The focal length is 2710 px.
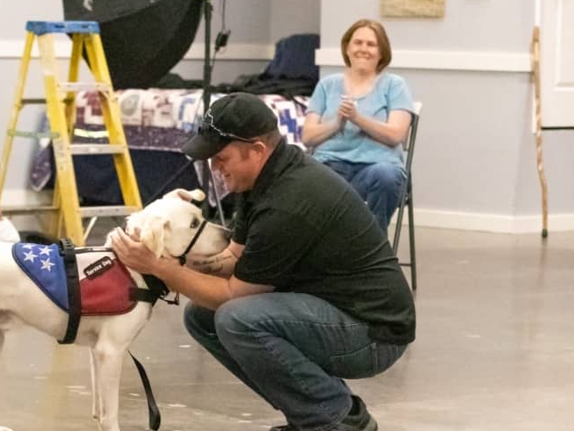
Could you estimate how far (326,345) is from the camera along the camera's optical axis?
21.7 ft

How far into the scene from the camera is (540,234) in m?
15.2

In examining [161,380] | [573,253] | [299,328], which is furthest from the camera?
[573,253]

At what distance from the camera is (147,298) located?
660 centimetres

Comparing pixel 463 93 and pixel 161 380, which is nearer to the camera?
pixel 161 380

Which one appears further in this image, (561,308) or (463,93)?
(463,93)

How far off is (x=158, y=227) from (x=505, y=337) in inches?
138

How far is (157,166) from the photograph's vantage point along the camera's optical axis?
15177 millimetres

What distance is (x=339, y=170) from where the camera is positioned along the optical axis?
11.3 m

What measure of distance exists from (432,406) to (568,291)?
390 centimetres

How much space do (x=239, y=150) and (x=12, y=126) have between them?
6.21 m

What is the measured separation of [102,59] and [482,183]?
3.90 metres

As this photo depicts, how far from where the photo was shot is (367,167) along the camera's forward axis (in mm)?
11175

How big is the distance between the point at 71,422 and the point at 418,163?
8.65 m

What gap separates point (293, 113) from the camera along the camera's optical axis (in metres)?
15.1

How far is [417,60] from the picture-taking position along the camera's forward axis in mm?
15650

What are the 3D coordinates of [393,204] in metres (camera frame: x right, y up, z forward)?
(0.44, 0.05, 11.15)

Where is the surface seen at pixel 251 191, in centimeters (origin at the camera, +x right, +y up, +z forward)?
(-9, 6, 663)

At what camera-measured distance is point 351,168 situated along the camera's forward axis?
11.2m

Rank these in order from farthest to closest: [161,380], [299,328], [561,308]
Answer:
[561,308] > [161,380] > [299,328]

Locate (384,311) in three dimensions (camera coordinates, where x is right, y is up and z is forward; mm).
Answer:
(239, -236, 6705)

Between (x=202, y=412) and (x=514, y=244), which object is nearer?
(x=202, y=412)

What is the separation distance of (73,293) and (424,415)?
1489mm
